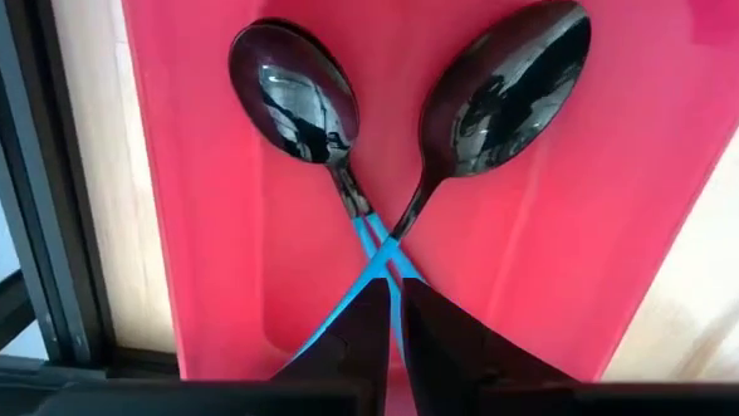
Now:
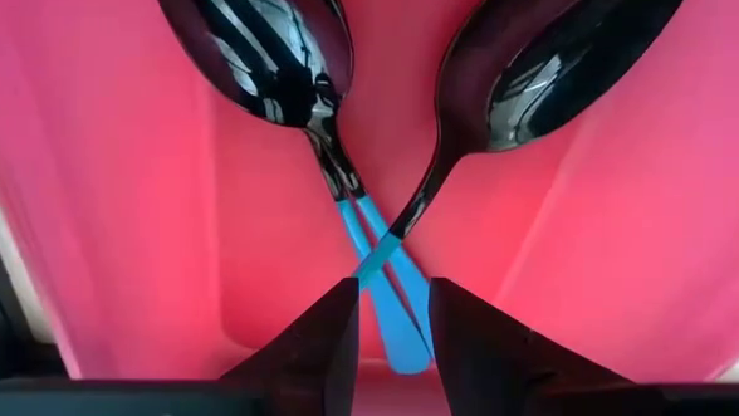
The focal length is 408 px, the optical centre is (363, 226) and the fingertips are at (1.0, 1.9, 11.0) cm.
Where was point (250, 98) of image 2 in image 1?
[289, 143]
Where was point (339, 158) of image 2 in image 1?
[353, 185]
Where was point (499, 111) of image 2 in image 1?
[462, 146]
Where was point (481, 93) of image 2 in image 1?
[448, 134]
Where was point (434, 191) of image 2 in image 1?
[420, 209]
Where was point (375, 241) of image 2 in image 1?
[379, 250]
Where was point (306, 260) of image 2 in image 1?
[330, 270]
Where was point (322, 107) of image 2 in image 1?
[337, 148]
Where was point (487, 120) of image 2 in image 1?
[454, 153]
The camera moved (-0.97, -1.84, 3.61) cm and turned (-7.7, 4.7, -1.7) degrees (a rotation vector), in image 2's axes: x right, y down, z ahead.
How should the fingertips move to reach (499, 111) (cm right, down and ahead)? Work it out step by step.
Same point in image 1: (462, 146)
Lens distortion: small
With the camera's turn undone = (462, 146) rotated by (7.7, -4.7, 1.7) degrees = (433, 92)
Disparity in x = 433 − 499 = -66 px
Pixels from centre = 433 − 363 = 70 px
Depth = (focal length × move right − pixels from centre × move ahead) ÷ disparity = (408 × (-0.97) − 70 × 3.61) ÷ (-66) = (-395.76 − 252.7) ÷ (-66) = -648.46 ÷ (-66) = 9.8 cm
Right of the camera = (x − centre x) × depth ÷ focal length = (499 − 363) × 9.8 ÷ 408 = 3.3 cm
Down from the camera = (y − centre y) × depth ÷ focal length = (111 − 226) × 9.8 ÷ 408 = -2.8 cm
From the fingertips = (right, down, depth) − fingertips = (3.3, -2.8, 9.8) − (1.0, 1.9, 11.0) = (2.3, -4.7, -1.2) cm
Between the fingers? no
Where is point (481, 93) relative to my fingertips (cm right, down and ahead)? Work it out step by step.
Same point in image 1: (448, 134)
Lens distortion: small
With the camera's turn undone = (448, 134) rotated by (7.7, -4.7, 1.7) degrees = (420, 78)
Disparity in x = 420 − 481 = -61 px
Pixels from centre = 420 − 363 = 57 px
Depth = (focal length × move right − pixels from centre × move ahead) ÷ disparity = (408 × (-0.97) − 57 × 3.61) ÷ (-61) = (-395.76 − 205.77) ÷ (-61) = -601.53 ÷ (-61) = 9.9 cm
Right of the camera = (x − centre x) × depth ÷ focal length = (481 − 363) × 9.9 ÷ 408 = 2.9 cm
Down from the camera = (y − centre y) × depth ÷ focal length = (93 − 226) × 9.9 ÷ 408 = -3.2 cm
From the fingertips = (right, down, depth) − fingertips = (2.9, -3.2, 9.9) − (1.0, 1.9, 11.0) = (1.9, -5.1, -1.1) cm
Between the fingers? no
